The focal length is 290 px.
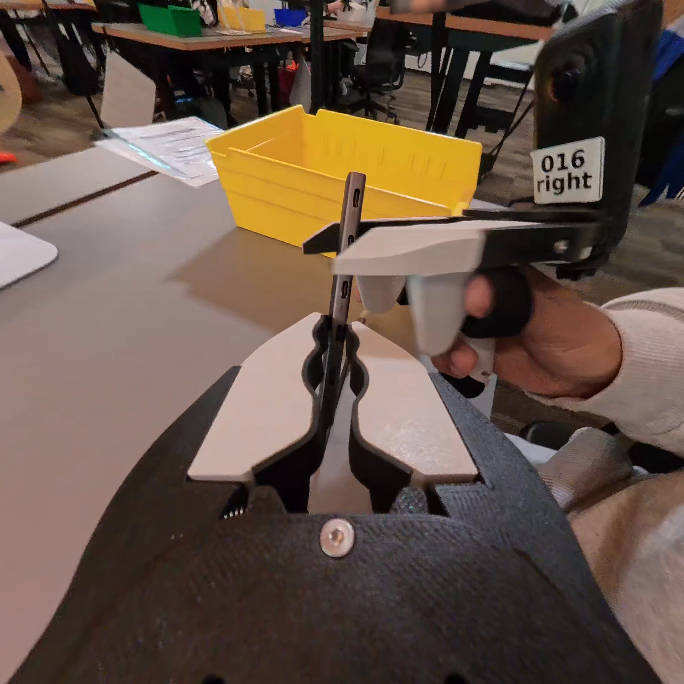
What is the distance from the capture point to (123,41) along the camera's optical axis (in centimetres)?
179.0

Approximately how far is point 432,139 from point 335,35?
3.276 m

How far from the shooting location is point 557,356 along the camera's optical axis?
0.151 metres

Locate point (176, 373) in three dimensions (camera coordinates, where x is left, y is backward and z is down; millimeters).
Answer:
(142, -247, 27)

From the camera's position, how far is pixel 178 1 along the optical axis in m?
1.839

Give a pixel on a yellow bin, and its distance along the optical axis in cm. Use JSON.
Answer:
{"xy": [370, 155], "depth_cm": 44.0}

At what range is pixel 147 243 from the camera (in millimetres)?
360

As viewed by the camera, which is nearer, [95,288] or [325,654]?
[325,654]

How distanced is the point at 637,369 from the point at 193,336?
324mm

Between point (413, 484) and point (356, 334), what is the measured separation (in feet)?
0.203

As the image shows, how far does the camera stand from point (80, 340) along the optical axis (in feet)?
0.859

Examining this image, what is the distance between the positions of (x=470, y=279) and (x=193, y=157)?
24.18 inches

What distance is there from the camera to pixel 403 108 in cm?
366.5

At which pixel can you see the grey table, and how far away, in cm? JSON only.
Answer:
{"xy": [111, 296], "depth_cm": 29.9}

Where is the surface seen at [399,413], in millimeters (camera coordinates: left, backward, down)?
(-16, -79, 20)

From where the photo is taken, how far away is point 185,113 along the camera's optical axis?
2127 millimetres

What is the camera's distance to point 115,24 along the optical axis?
5.864ft

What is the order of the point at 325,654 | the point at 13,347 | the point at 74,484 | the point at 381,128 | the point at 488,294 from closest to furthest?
the point at 325,654, the point at 488,294, the point at 74,484, the point at 13,347, the point at 381,128

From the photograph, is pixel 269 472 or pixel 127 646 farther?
pixel 269 472
